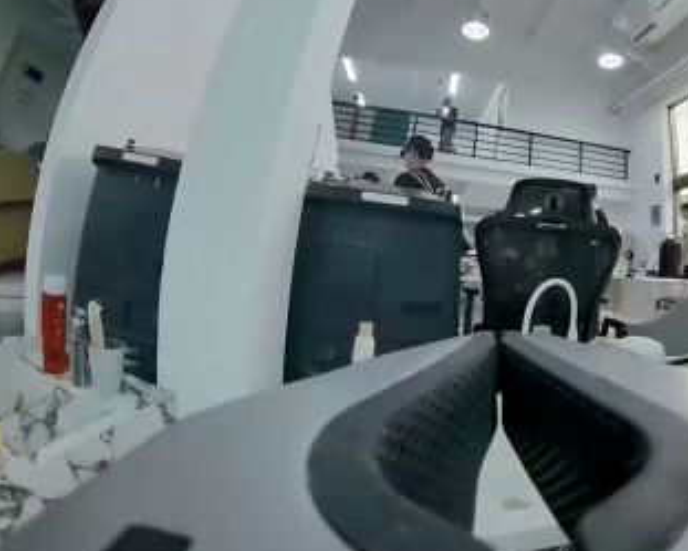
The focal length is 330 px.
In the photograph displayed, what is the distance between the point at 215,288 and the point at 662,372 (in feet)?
2.480

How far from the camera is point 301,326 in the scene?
3.377 ft

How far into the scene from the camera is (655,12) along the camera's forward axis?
233.4cm

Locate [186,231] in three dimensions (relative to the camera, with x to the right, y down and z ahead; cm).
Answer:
(-33.4, -7.8, 74.5)

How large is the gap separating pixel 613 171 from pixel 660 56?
8.054ft

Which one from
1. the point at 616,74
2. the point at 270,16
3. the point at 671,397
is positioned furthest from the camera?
the point at 616,74

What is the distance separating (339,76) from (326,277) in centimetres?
594.7

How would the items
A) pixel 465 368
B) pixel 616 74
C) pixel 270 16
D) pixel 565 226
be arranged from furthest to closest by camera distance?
1. pixel 616 74
2. pixel 565 226
3. pixel 270 16
4. pixel 465 368

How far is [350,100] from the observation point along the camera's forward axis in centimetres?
585.7

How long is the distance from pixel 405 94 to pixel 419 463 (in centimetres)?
648.1

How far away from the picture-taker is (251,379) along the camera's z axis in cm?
78.2

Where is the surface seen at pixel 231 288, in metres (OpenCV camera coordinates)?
(-0.226, 0.031, 0.731)

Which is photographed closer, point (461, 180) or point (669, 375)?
point (669, 375)

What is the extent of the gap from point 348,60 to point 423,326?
19.859ft

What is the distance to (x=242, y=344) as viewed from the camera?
28.94 inches

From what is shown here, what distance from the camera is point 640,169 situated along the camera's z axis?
14.241ft

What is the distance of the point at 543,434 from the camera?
88 millimetres

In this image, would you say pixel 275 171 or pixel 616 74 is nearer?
pixel 275 171

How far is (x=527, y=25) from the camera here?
4.010 metres

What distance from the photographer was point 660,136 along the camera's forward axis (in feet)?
12.690

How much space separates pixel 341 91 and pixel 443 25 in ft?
7.504

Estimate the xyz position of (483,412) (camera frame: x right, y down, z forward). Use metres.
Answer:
(0.041, 0.047, 0.105)

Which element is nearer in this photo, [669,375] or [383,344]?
[669,375]
